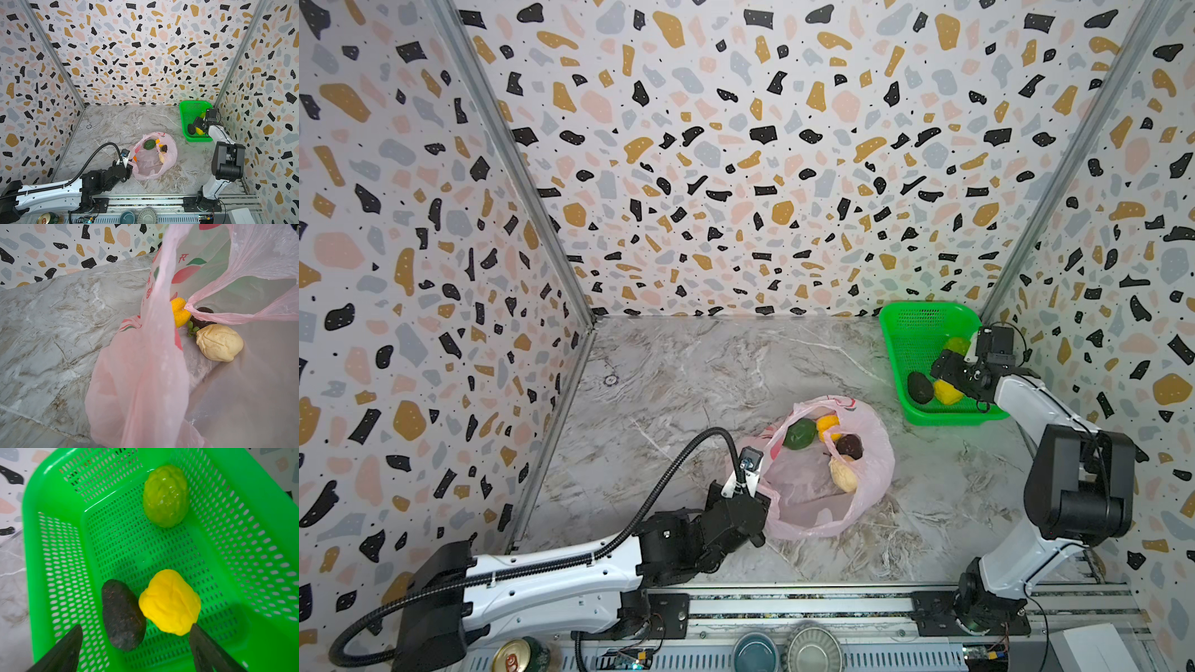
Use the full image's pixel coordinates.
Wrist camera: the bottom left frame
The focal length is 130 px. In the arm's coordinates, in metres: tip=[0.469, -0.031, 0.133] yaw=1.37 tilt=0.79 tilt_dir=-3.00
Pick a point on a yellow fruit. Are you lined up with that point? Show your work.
Yellow fruit: pixel (169, 603)
Going straight down, the gripper lands at: (149, 618)
Offset right in the picture ≈ 0.023 m
Offset up in the picture ≈ 0.016 m
Picture right, in the arm's axes = (cos(yaw), sin(yaw)) = (cos(1.37), sin(1.37)) = (0.199, 0.980)
Picture up, in the arm's axes = (-sin(yaw), cos(yaw)) = (-0.980, 0.199)
Move = offset right × picture right + offset up × picture up = 0.023 × (0.199, 0.980) + 0.016 × (-0.980, 0.199) = (-0.011, 0.026) m
Target = tip + move = (0.469, -0.031) + (-0.011, 0.026) = (0.458, -0.005) m
Distance to move = √((-0.011)² + 0.026²) = 0.028 m
Lined up (within 0.02 m)? 0.028 ≥ 0.02, so no
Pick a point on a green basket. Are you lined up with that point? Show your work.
Green basket: pixel (57, 564)
Going straight down, the gripper lands at: (149, 618)
Offset right in the picture ≈ -0.134 m
Offset up in the picture ≈ 0.066 m
Picture right, in the arm's axes = (cos(yaw), sin(yaw)) = (cos(1.37), sin(1.37)) = (0.199, 0.980)
Picture up, in the arm's axes = (-sin(yaw), cos(yaw)) = (-0.980, 0.199)
Move = offset right × picture right + offset up × picture up = -0.134 × (0.199, 0.980) + 0.066 × (-0.980, 0.199) = (-0.091, -0.118) m
Target = tip + move = (0.469, -0.031) + (-0.091, -0.118) = (0.378, -0.149) m
Distance to move = √((-0.091)² + (-0.118)²) = 0.149 m
Lined up (within 0.02 m)? 0.149 ≥ 0.02, so no
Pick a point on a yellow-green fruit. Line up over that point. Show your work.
Yellow-green fruit: pixel (165, 496)
Going straight down, the gripper lands at: (149, 618)
Offset right in the picture ≈ 0.028 m
Offset up in the picture ≈ 0.134 m
Picture right, in the arm's axes = (cos(yaw), sin(yaw)) = (cos(1.37), sin(1.37)) = (0.199, 0.980)
Picture up, in the arm's axes = (-sin(yaw), cos(yaw)) = (-0.980, 0.199)
Move = offset right × picture right + offset up × picture up = 0.028 × (0.199, 0.980) + 0.134 × (-0.980, 0.199) = (-0.126, 0.054) m
Target = tip + move = (0.469, -0.031) + (-0.126, 0.054) = (0.343, 0.023) m
Distance to move = √((-0.126)² + 0.054²) = 0.137 m
Lined up before the move (within 0.02 m)? 0.137 ≥ 0.02, so no
